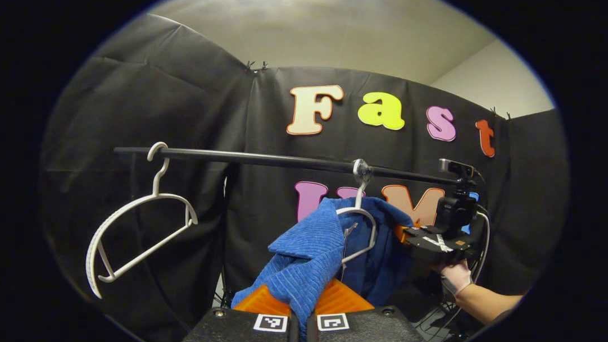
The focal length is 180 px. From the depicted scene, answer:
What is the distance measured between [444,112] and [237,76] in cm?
109.7

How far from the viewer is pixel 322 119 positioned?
2.583 ft

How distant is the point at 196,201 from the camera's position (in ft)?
2.063

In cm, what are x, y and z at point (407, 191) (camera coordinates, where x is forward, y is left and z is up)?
(66.2, -43.5, -9.1)

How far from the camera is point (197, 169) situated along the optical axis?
0.635m

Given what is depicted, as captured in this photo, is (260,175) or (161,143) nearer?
(161,143)

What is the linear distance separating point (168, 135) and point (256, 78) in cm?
63.6

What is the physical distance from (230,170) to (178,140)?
1.075 feet

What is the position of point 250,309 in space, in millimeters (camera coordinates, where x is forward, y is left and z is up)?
(66, 29, -84)

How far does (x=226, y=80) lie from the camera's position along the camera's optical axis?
689 mm

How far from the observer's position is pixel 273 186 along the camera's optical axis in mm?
785

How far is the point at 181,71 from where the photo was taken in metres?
0.438

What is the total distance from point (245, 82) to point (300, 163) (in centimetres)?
83.8

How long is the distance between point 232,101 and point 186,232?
69.3cm

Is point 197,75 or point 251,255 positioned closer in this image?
point 197,75

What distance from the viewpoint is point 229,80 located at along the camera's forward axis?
0.704 m

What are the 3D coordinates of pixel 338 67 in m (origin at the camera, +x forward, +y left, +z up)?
(0.823, -0.190, 0.658)

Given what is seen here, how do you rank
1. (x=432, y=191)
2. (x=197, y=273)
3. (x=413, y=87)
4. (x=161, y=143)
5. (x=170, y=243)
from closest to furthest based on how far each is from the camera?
1. (x=161, y=143)
2. (x=170, y=243)
3. (x=197, y=273)
4. (x=432, y=191)
5. (x=413, y=87)

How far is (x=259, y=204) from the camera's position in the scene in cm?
78.6

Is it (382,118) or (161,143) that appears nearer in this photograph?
(161,143)

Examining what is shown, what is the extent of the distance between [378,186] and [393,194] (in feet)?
0.251

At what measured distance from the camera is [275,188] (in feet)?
2.570

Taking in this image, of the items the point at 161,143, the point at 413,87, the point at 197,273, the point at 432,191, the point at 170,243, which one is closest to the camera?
the point at 161,143
